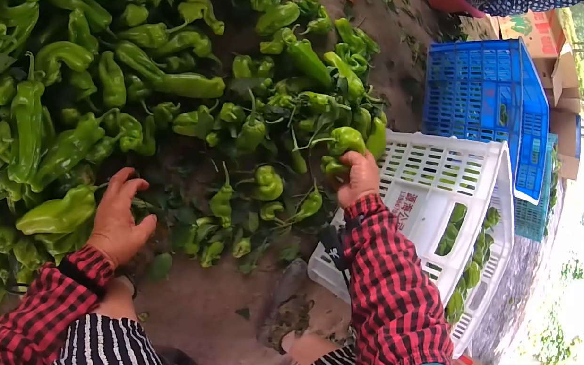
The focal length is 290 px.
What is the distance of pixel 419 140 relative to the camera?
0.600 m

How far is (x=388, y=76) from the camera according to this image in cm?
70.5

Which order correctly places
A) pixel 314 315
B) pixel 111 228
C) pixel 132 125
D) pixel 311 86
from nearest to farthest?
pixel 111 228, pixel 132 125, pixel 311 86, pixel 314 315

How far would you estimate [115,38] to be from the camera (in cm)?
33.9

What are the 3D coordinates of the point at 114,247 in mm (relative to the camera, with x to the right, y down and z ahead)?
(-203, 74, 284)

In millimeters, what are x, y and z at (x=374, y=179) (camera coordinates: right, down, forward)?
(126, -5, 432)

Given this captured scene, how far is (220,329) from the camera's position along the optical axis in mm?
589

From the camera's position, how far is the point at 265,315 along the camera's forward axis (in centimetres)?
60.1

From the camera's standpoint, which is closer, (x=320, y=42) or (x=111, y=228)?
(x=111, y=228)

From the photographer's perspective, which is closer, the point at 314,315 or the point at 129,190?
the point at 129,190

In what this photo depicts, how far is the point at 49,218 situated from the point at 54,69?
0.205m

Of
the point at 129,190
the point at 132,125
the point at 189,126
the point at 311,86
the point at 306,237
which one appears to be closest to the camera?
the point at 129,190

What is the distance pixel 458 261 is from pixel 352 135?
0.871 feet

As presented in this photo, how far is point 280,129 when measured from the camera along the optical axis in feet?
1.754

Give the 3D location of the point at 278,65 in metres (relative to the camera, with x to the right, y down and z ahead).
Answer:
(-0.020, -0.231, 0.540)

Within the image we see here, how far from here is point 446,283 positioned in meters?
0.393

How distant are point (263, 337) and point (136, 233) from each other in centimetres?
42.8

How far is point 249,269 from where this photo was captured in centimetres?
57.6

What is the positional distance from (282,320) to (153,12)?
2.117ft

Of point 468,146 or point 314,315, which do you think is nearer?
point 468,146

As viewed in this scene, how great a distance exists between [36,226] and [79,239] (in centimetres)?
7.6

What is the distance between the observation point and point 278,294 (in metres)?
0.584

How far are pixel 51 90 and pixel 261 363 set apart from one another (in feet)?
2.555
